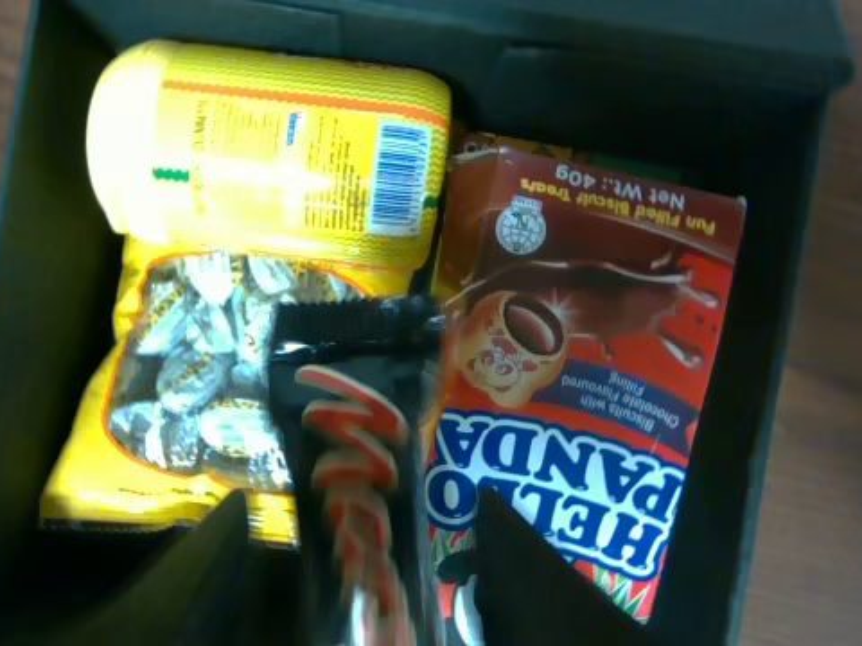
To point right at the box located at (685,83), I need to shift 8.1 cm right and 6.5 cm up.
The depth of the box located at (685,83) is 14.2 cm.
